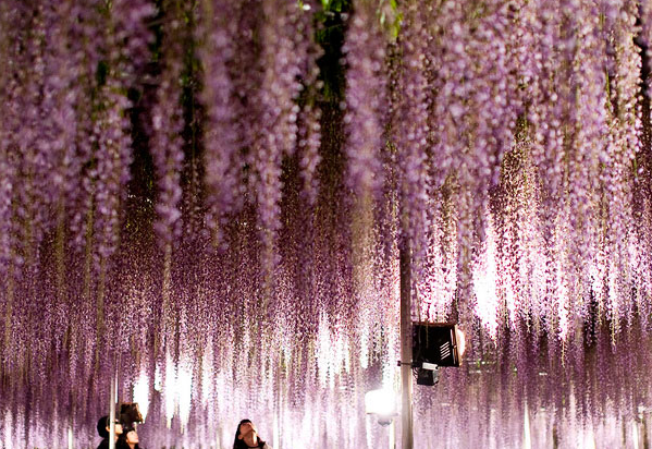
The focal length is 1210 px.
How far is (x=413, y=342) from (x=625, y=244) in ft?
6.36

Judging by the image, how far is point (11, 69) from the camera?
5594 mm

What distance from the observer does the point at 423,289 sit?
8.88m

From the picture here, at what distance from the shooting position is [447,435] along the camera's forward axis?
1733 centimetres

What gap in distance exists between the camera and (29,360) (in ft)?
46.8

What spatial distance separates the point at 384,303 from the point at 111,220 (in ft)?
15.0

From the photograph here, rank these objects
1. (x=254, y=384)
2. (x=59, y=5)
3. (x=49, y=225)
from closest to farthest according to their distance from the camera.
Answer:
(x=59, y=5), (x=49, y=225), (x=254, y=384)

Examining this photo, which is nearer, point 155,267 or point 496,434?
point 155,267

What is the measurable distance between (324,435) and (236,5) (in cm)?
1421

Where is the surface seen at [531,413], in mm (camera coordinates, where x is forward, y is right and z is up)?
(16310, 2770, -2541)

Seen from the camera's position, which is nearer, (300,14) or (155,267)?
(300,14)

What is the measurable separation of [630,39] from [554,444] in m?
12.3

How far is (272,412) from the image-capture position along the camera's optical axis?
16364 mm

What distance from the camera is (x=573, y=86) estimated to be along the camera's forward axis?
19.0 ft

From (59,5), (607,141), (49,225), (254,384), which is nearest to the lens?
(59,5)

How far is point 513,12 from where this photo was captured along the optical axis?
581cm

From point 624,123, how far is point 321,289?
3.99 meters

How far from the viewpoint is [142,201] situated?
971cm

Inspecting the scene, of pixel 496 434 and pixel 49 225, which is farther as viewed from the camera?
pixel 496 434

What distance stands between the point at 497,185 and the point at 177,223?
7.84ft

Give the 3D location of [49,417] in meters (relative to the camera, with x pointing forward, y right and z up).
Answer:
(16.88, -3.85, -2.69)

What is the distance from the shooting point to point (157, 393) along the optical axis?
17.5 meters

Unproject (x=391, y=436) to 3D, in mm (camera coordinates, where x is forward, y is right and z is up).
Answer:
(8892, 479, -1552)
